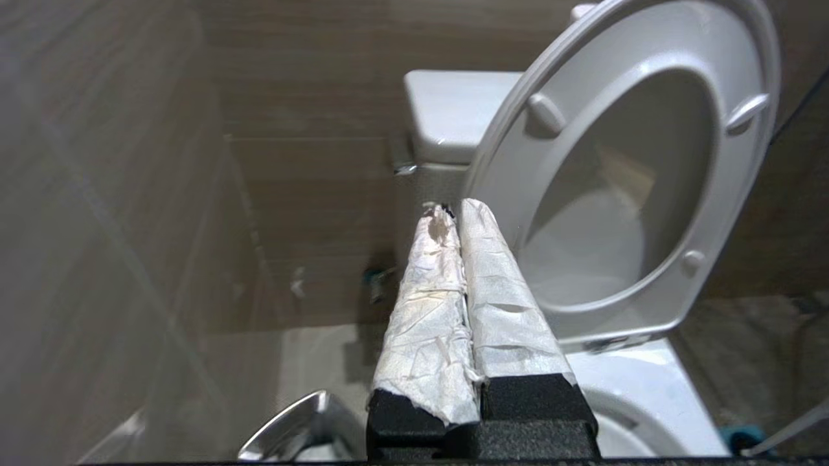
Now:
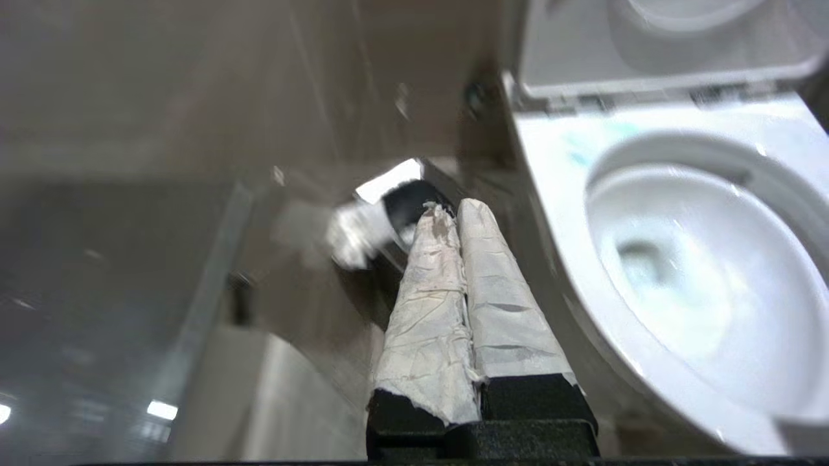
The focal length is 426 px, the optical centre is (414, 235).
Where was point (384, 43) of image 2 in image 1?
[280, 236]
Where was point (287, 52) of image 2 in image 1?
[162, 370]
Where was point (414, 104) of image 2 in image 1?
[312, 285]
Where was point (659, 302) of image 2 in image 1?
out of view
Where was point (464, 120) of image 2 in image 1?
[365, 296]
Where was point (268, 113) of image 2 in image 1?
out of view
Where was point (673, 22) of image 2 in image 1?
[568, 304]
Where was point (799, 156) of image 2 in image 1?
[678, 415]
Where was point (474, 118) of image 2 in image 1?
[375, 295]
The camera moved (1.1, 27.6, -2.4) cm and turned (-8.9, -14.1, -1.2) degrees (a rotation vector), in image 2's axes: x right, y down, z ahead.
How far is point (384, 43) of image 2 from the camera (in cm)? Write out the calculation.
In image 1: (280, 236)
Lens distortion: small
Corrected for the turn = (280, 236) rotated by (8.9, 14.1, 1.2) degrees = (389, 169)
Parallax in y = 169 − 43 = 126 px
Pixels from centre = 169 − 235 = -66 px
Depth = (focal length × move down − pixels from centre × move ahead) / parallax = (426 × 27.6 − (-66) × (-2.4)) / 126 = (11757.6 − 158.4) / 126 = 11599.2 / 126 = 92.1 cm
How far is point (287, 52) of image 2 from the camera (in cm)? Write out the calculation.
In image 1: (162, 370)
Lens distortion: small
Corrected for the turn = (162, 370) rotated by (8.9, 14.1, 1.2) degrees = (292, 287)
Parallax in y = 287 − 52 = 235 px
Pixels from centre = 287 − 235 = 52 px
Depth = (focal length × move down − pixels from centre × move ahead) / parallax = (426 × 27.6 − 52 × (-2.4)) / 235 = (11757.6 − (-124.8)) / 235 = 11882.4 / 235 = 50.6 cm
